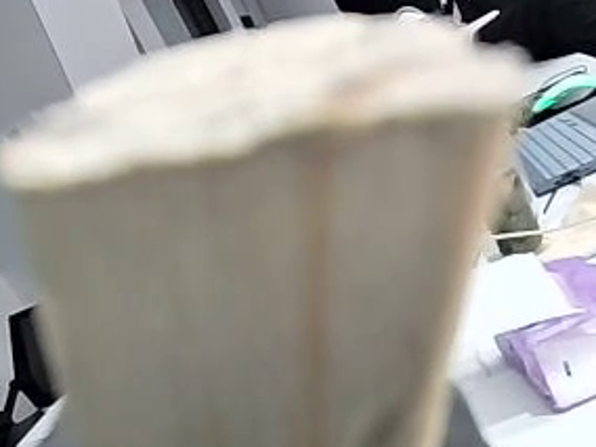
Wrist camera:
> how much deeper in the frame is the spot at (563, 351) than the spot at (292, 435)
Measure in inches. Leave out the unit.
16.2
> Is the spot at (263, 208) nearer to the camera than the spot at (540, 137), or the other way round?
spot at (263, 208)
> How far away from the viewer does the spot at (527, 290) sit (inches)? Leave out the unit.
20.2
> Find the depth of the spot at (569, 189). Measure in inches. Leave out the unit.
33.9
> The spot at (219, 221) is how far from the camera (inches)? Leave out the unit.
1.9
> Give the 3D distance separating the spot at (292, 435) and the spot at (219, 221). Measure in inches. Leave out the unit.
0.8
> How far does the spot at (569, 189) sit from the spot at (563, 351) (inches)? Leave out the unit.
17.6
